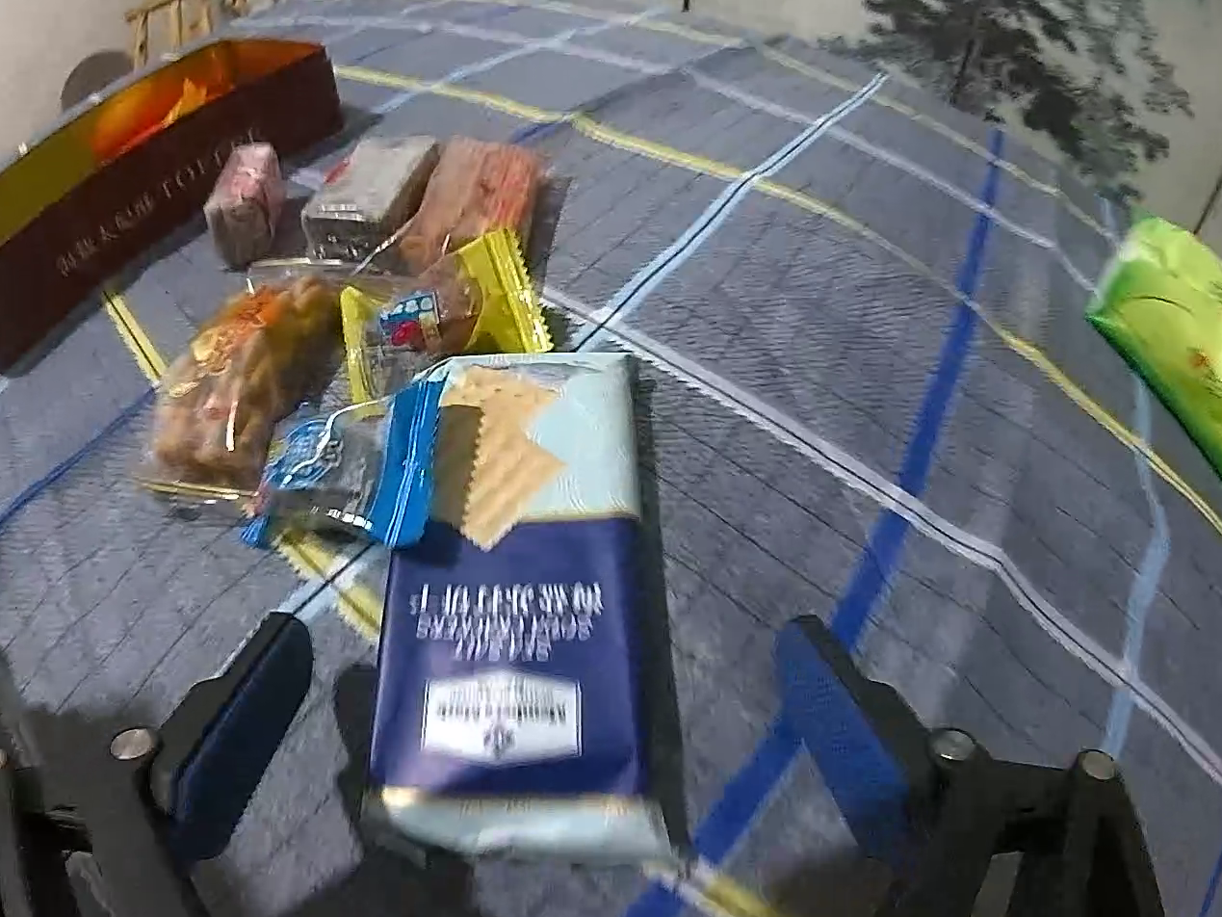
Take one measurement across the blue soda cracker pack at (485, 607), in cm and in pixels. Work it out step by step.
True size ≈ 5.2 cm
Edges: (385, 607), (641, 607)
Apparent size = 641 - 385 = 256 px
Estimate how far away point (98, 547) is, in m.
0.140
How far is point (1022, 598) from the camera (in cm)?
12.1
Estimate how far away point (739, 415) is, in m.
0.159
